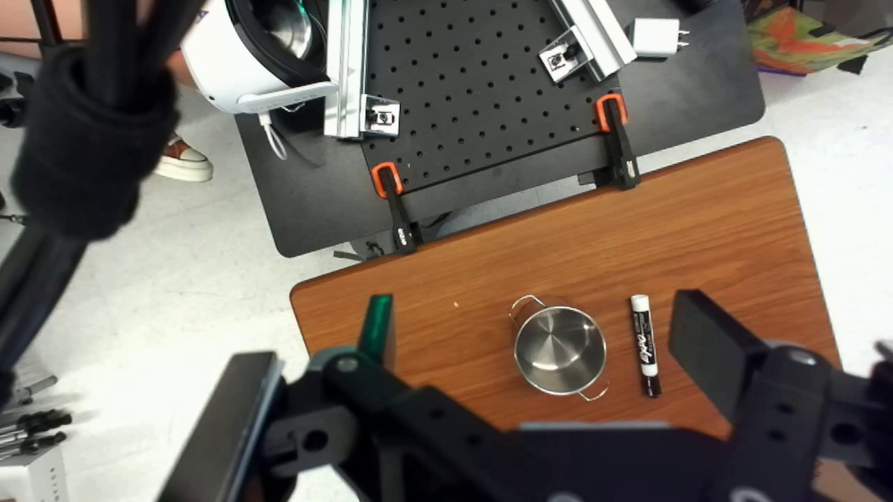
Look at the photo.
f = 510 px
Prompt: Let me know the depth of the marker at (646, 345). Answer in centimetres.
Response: 60.6 centimetres

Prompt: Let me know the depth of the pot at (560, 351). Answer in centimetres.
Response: 61.7 centimetres

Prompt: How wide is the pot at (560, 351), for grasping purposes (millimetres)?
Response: 104 millimetres

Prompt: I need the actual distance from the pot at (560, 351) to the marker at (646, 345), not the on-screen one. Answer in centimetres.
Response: 10.0 centimetres

